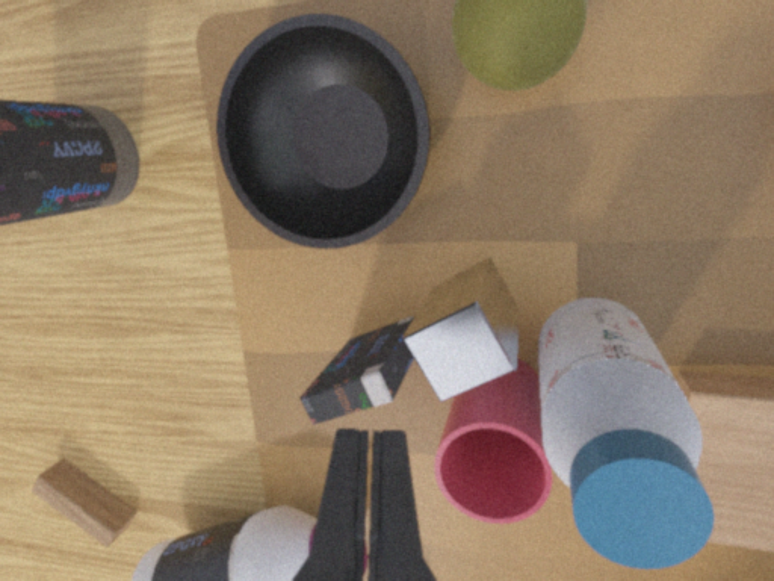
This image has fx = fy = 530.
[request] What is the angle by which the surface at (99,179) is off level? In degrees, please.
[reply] 90°.
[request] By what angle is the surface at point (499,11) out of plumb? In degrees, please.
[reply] 78°.
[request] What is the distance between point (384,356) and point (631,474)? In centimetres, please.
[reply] 9.4 centimeters.
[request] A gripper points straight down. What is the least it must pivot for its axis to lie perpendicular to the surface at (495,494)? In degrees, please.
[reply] 89°.
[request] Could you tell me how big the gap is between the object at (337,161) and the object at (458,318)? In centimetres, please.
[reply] 3.2 centimeters.
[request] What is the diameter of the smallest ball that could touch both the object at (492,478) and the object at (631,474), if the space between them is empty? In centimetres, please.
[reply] 0.3 centimeters.
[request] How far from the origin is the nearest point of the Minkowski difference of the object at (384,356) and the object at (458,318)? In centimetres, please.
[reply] 1.5 centimeters.
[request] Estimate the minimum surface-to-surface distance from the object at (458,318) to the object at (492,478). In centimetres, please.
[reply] 1.2 centimeters.
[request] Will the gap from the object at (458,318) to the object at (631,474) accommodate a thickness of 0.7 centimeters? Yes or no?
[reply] Yes.
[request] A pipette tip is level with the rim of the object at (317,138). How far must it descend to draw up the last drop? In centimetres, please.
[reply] 2.4 centimeters.
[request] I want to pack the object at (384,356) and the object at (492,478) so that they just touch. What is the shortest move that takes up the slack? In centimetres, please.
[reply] 2.2 centimeters.
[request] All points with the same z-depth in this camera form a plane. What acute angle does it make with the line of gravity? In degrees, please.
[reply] 68°.
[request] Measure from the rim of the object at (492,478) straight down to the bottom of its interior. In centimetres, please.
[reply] 5.4 centimeters.
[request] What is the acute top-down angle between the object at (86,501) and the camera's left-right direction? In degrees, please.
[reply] 32°.
